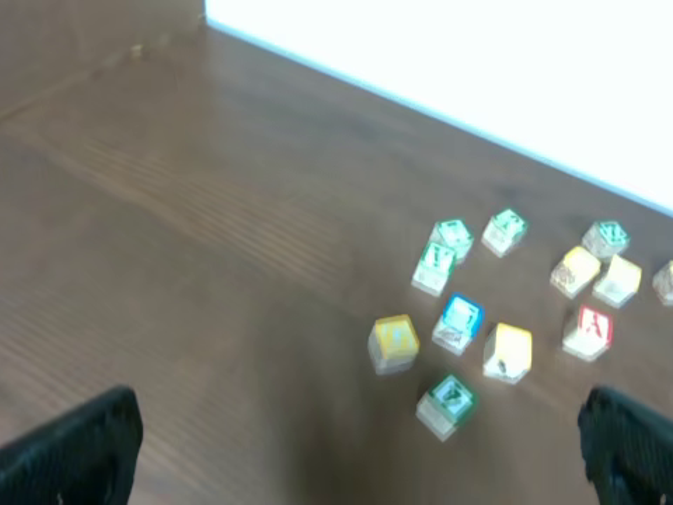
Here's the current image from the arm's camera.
- the spot at pixel column 505, row 253/the spot at pixel column 220, row 462 farther from lens: the spot at pixel column 505, row 253
- sensor-to-spot at pixel column 431, row 30 distance: 56.1 cm
- the spot at pixel column 422, row 28 depth (from camera): 56.5 cm
- the spot at pixel column 520, row 408 camera depth: 36.5 cm
- the spot at pixel column 121, row 443 z distance from camera: 9.0 cm
- spatial distance the spot at pixel column 422, row 28 to the spot at pixel column 431, row 30: 1.1 cm
- straight-line distance the spot at pixel column 220, row 462 to the spot at pixel column 370, row 317: 16.5 cm
